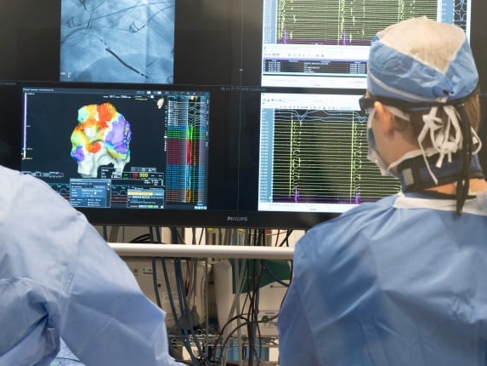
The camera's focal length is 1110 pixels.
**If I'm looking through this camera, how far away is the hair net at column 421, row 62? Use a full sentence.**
From the viewpoint of this photo, the hair net at column 421, row 62 is 7.3ft away.

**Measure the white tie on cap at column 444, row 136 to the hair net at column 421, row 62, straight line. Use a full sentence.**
The distance of the white tie on cap at column 444, row 136 from the hair net at column 421, row 62 is about 0.5ft.

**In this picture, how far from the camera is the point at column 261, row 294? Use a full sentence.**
From the lens, the point at column 261, row 294 is about 10.9ft away.

